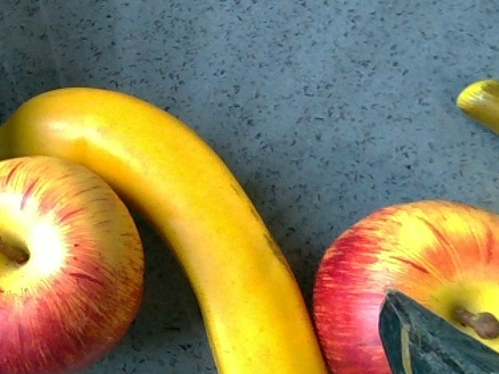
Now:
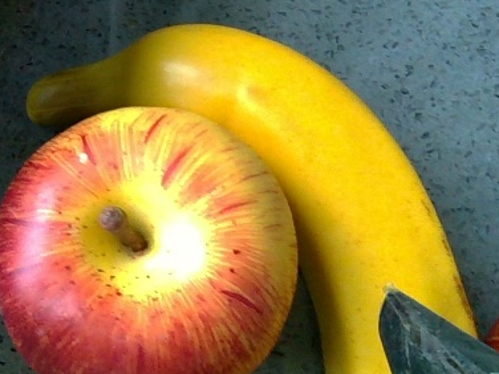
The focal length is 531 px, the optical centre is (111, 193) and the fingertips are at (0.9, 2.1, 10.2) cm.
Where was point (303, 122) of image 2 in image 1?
[135, 146]
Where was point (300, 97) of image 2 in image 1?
[131, 128]
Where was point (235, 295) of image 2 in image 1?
[80, 275]
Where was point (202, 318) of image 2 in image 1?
[58, 295]
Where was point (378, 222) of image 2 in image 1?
[201, 206]
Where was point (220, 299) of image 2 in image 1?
[70, 279]
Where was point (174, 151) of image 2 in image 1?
[26, 185]
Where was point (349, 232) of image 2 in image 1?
[183, 218]
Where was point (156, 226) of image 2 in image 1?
[27, 240]
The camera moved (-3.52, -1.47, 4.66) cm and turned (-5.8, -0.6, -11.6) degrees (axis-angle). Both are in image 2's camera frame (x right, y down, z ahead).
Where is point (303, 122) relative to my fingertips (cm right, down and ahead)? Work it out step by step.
In image 1: (135, 146)
Lens distortion: small
Without the rotation = (135, 146) rotated by (5.8, 0.6, 11.6) degrees = (155, 98)
Parallax in x = 155 - 303 = -148 px
Pixels from centre = 155 - 111 = 44 px
Depth = (focal length * move right - pixels from centre * move ahead) / parallax = (531 * (-3.52) - 44 * 4.66) / (-148) = (-1869.12 - 205.04) / (-148) = -2074.16 / (-148) = 14.0 cm
Right of the camera = (x - centre x) * depth / focal length = (303 - 111) * 14.0 / 531 = 5.1 cm
Down from the camera = (y - centre y) * depth / focal length = (122 - 193) * 14.0 / 531 = -1.9 cm
Offset = (right, down, depth) - fingertips = (5.1, -1.9, 14.0) - (0.9, 2.1, 10.2) = (4.2, -4.0, 3.8) cm
If I closed now, would that point be between the fingertips? no
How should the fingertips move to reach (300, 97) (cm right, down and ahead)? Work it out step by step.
In image 1: (131, 128)
Lens distortion: small
Without the rotation = (131, 128) rotated by (5.8, 0.6, 11.6) degrees = (155, 79)
Parallax in x = 155 - 300 = -145 px
Pixels from centre = 155 - 111 = 44 px
Depth = (focal length * move right - pixels from centre * move ahead) / parallax = (531 * (-3.52) - 44 * 4.66) / (-145) = (-1869.12 - 205.04) / (-145) = -2074.16 / (-145) = 14.3 cm
Right of the camera = (x - centre x) * depth / focal length = (300 - 111) * 14.3 / 531 = 5.1 cm
Down from the camera = (y - centre y) * depth / focal length = (97 - 193) * 14.3 / 531 = -2.6 cm
Offset = (right, down, depth) - fingertips = (5.1, -2.6, 14.3) - (0.9, 2.1, 10.2) = (4.2, -4.7, 4.1) cm
If I closed now, would that point be between the fingertips? no
